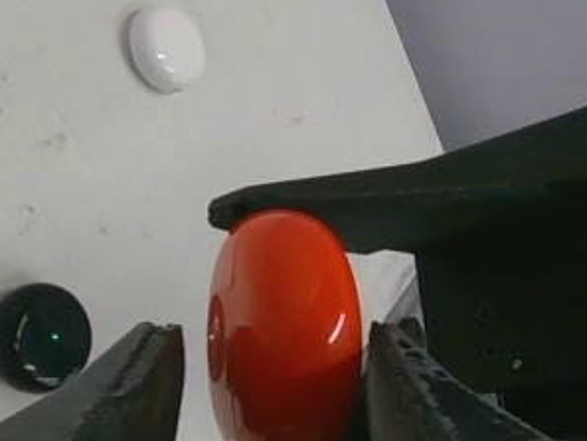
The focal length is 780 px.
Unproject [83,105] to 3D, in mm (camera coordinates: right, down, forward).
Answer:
(-107, -59, 395)

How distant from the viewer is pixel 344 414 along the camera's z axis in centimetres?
13.5

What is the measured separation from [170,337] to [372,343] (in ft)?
0.11

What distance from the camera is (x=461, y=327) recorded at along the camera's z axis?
8.04 inches

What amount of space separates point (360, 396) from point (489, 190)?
2.05 inches

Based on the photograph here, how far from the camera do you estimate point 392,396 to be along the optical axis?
4.26 inches

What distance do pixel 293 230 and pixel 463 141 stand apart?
652 millimetres

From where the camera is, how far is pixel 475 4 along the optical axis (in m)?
0.70

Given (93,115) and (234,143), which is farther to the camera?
(234,143)

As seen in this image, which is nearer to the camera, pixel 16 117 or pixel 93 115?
pixel 16 117

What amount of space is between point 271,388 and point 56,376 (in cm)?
22.9

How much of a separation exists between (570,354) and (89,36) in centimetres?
30.9

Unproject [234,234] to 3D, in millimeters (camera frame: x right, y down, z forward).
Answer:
(-11, 3, 145)

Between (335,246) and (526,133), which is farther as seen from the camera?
(526,133)

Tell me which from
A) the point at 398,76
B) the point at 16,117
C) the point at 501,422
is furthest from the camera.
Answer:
the point at 398,76

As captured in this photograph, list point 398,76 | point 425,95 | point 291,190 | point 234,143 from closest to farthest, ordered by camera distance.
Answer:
point 291,190 → point 234,143 → point 398,76 → point 425,95

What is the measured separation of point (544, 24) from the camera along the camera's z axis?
0.68 m

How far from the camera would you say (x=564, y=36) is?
0.68 metres

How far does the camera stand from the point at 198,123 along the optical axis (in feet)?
1.52

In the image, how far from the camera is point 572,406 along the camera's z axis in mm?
193

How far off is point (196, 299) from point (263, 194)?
0.29 metres

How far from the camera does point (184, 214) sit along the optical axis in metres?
0.44

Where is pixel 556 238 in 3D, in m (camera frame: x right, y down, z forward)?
(0.064, 0.004, 0.192)
